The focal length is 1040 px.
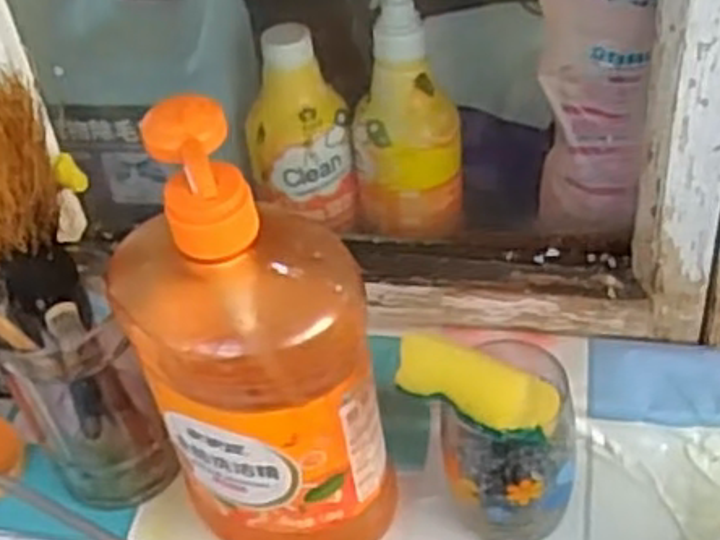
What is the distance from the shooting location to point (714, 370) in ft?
1.89

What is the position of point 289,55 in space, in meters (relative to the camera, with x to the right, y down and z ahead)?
(-0.041, -0.125, 0.611)

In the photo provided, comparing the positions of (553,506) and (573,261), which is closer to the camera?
(553,506)

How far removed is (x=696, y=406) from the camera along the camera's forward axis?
0.56 m

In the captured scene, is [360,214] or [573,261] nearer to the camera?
[573,261]

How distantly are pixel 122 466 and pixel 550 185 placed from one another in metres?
0.30

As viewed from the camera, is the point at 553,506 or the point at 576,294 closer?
the point at 553,506

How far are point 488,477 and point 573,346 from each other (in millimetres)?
123

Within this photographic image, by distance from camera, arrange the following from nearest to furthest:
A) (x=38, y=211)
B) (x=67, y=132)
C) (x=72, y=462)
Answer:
(x=38, y=211), (x=72, y=462), (x=67, y=132)

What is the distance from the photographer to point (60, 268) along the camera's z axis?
519 mm

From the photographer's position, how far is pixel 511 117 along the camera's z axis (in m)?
0.70

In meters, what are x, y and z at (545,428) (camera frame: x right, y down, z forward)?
(0.086, 0.073, 0.477)

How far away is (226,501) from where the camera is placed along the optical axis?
0.52 m

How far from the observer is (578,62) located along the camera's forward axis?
57.5 cm

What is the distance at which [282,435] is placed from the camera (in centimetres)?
46.6

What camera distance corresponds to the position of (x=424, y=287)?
0.61 m

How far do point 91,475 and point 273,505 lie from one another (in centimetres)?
12.3

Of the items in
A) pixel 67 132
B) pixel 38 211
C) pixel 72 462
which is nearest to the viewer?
pixel 38 211

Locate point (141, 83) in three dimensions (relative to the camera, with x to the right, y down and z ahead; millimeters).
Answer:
(-135, -115, 646)

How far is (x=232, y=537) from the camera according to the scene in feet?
1.83

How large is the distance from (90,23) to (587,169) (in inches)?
12.21

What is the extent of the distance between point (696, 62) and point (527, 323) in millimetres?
192

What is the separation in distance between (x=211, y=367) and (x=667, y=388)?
0.856 ft
